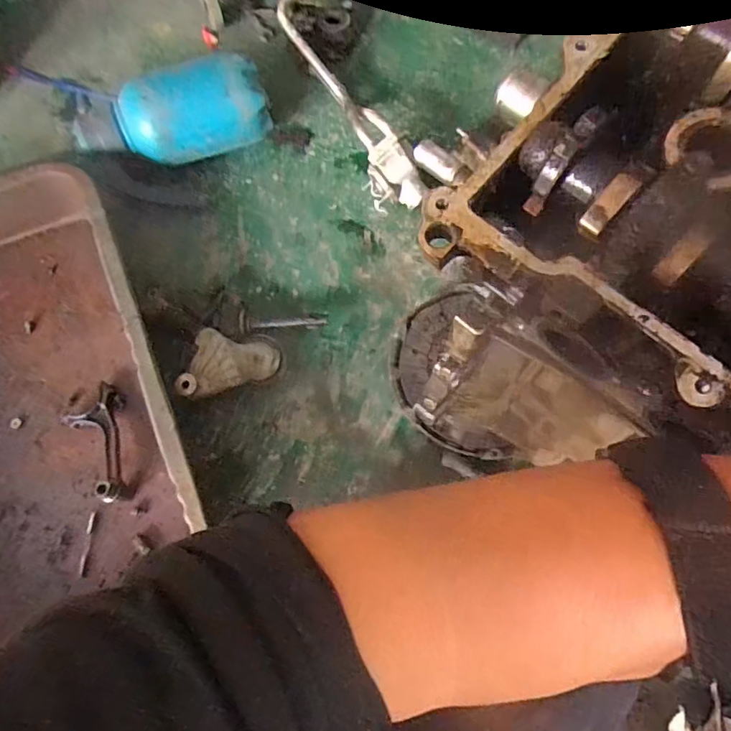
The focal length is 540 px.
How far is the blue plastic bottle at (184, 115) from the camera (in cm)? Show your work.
Endpoints: (75, 143), (264, 88)
Actual span ≈ 29.9 cm
Span in the image = √((264 − 75)² + (143 − 88)²) = 197 px
Depth = focal length × actual span / span in the image = 540 × 29.9 / 197 = 82.0 cm
